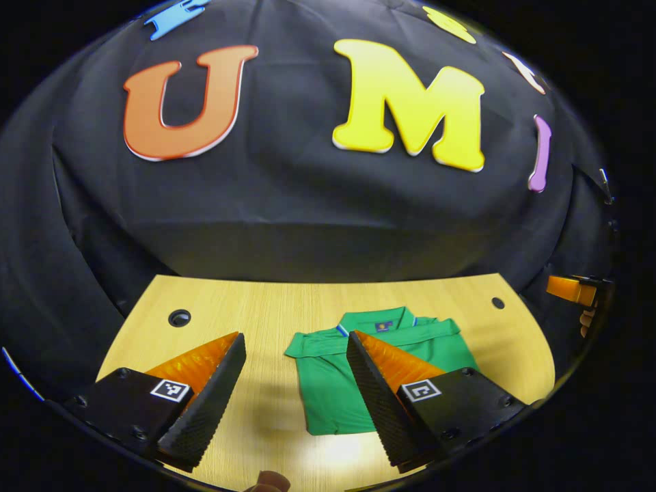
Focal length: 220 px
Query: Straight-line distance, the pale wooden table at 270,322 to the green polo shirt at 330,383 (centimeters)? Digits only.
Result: 19
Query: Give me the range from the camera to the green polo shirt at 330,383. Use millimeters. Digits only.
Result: 286
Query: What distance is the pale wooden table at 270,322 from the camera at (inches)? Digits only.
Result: 16
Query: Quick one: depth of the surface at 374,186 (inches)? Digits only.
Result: 14
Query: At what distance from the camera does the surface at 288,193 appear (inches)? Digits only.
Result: 14
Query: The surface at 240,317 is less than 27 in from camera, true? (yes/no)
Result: Yes.
